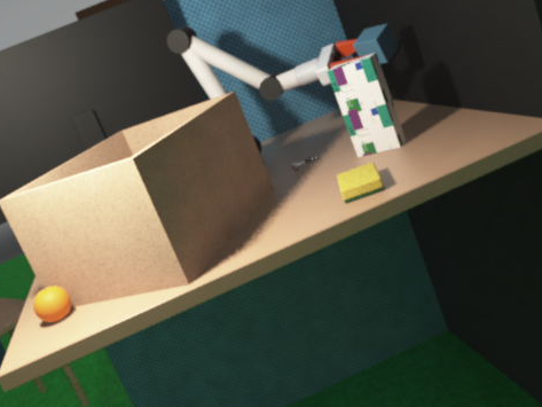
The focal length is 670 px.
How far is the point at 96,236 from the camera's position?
1086 millimetres

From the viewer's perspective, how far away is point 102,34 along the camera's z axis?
5.422 feet

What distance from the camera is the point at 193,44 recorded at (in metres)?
1.54

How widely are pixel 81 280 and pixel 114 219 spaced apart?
151 millimetres

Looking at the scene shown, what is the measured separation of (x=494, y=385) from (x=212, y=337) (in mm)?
805

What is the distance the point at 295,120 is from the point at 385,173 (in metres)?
0.76

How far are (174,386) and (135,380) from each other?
0.12 metres

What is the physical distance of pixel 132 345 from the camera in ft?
6.46

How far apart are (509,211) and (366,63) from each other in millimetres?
454

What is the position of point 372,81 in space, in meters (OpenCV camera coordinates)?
(0.197, -0.235, 1.305)

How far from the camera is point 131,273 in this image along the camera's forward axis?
1.09 meters

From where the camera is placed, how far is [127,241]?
3.501 feet

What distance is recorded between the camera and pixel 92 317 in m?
1.09

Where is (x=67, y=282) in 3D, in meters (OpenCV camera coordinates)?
(-0.354, 0.138, 1.153)

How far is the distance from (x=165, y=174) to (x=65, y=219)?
0.19m

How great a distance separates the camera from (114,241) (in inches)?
42.42

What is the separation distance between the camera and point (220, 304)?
200.6cm

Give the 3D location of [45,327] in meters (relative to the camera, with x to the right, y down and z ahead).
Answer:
(-0.383, 0.210, 1.126)
